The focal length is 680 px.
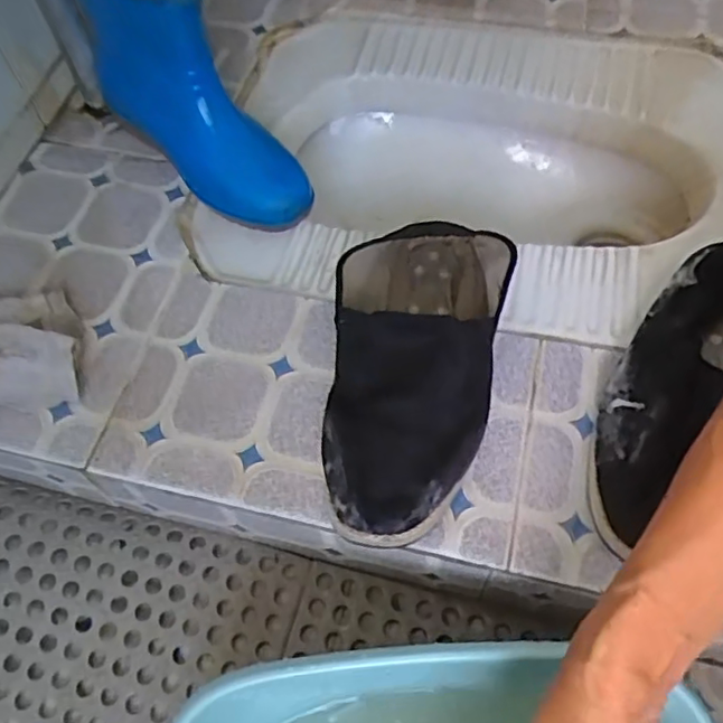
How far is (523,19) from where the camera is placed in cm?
74.4

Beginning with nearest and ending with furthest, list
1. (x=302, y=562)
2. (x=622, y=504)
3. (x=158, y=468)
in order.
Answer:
(x=622, y=504) < (x=158, y=468) < (x=302, y=562)

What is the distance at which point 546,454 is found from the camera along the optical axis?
0.472 metres

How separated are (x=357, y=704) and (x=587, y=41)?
0.665m

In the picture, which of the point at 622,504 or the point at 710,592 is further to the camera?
the point at 622,504

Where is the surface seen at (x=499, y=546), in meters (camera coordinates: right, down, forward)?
(0.090, 0.121, 0.442)

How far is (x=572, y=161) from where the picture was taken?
2.355 feet

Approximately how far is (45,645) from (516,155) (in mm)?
644

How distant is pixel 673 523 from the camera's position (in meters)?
0.317

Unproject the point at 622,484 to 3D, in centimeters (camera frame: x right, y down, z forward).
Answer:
(16.5, 7.7, 42.9)

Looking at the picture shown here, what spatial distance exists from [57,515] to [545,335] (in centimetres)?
42.6

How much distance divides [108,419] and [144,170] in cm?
27.7

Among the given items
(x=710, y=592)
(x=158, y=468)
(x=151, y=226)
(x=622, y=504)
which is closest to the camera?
(x=710, y=592)

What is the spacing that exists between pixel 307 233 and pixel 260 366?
5.73 inches

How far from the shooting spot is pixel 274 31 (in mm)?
776

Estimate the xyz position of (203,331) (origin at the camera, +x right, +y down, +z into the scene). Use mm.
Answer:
(-129, -24, 552)

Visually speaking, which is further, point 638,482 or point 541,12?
point 541,12

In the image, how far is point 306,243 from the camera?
1.999ft

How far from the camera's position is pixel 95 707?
50.0 cm

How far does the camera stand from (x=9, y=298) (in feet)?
1.879

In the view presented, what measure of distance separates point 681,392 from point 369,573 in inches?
10.49

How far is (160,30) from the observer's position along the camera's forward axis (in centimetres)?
55.6

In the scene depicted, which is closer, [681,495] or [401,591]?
[681,495]
